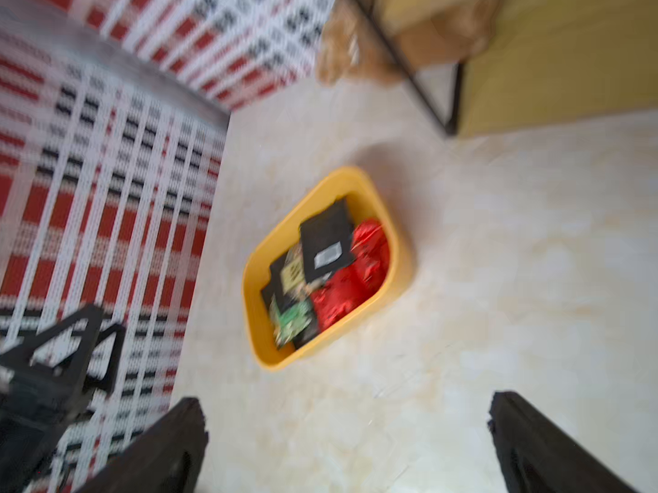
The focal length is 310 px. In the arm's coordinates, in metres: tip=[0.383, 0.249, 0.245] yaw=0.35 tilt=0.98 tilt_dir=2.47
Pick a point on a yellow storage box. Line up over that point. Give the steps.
Yellow storage box: pixel (347, 183)
Going straight down, the gripper lands at: (510, 381)
Error right in the picture ≈ -0.137 m
Error up in the picture ≈ 0.207 m
Picture right, in the arm's axes = (cos(yaw), sin(yaw)) = (cos(0.35), sin(0.35)) = (0.939, 0.343)
Picture up, in the arm's axes = (-sin(yaw), cos(yaw)) = (-0.343, 0.939)
Move = error right · picture right + error up · picture up = -0.137 · (0.939, 0.343) + 0.207 · (-0.343, 0.939) = (-0.200, 0.147) m
Target = tip + move = (0.383, 0.249) + (-0.200, 0.147) = (0.183, 0.396) m
Distance to move = √((-0.200)² + 0.147²) = 0.248 m
Lined up before the move (within 0.02 m)? 0.248 ≥ 0.02, so no
